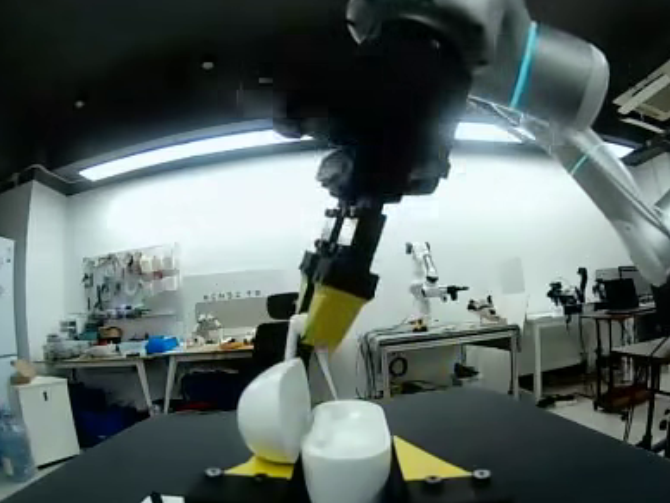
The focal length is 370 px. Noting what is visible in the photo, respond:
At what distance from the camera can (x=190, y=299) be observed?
3.099 meters

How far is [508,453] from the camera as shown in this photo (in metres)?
0.322

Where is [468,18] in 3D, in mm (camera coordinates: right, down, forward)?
(70, -133, 163)

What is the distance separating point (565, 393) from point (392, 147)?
3.430m

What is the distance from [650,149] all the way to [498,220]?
8.192 feet

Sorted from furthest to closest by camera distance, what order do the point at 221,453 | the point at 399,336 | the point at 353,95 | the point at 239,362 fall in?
the point at 239,362, the point at 399,336, the point at 221,453, the point at 353,95

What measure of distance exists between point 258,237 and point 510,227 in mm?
2350

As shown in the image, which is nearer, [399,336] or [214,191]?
[399,336]

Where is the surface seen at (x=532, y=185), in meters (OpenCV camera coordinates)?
(1.994, -0.733, 3.303)

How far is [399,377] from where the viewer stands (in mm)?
2585

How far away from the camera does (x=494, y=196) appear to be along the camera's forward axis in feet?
10.734

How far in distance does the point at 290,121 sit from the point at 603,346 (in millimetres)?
3566

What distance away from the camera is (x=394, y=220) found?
323.0 centimetres

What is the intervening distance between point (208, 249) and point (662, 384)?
418.6 cm

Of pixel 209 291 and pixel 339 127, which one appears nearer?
pixel 339 127

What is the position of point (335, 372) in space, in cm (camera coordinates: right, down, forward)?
(0.3, 100.1, 291.3)

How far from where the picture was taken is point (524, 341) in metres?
2.929

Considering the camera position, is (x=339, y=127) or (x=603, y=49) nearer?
(x=339, y=127)

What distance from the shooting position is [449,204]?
128.22 inches

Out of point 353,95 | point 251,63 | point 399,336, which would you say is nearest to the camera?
point 353,95

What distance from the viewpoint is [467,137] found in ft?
10.563

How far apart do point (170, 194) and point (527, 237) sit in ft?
11.517

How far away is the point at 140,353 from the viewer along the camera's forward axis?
2466mm
